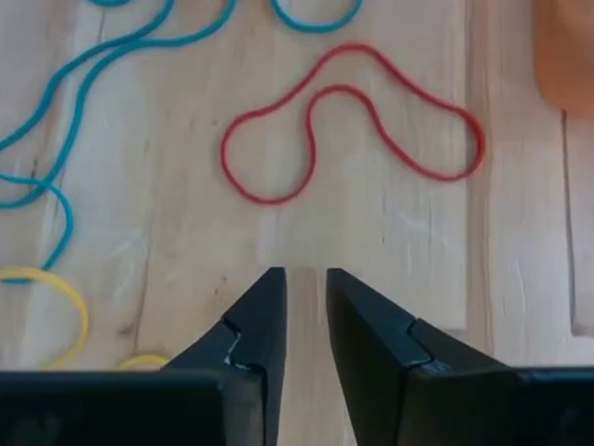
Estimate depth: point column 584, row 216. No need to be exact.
Approximately 178 millimeters
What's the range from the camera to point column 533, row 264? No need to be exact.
Approximately 173 millimeters
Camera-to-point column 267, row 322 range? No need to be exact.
Approximately 73 millimeters
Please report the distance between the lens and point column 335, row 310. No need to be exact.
Approximately 97 millimeters
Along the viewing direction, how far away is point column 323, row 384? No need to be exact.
Approximately 159 millimeters
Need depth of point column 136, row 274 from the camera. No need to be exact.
Approximately 160 millimeters
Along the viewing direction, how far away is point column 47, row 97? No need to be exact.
Approximately 169 millimeters
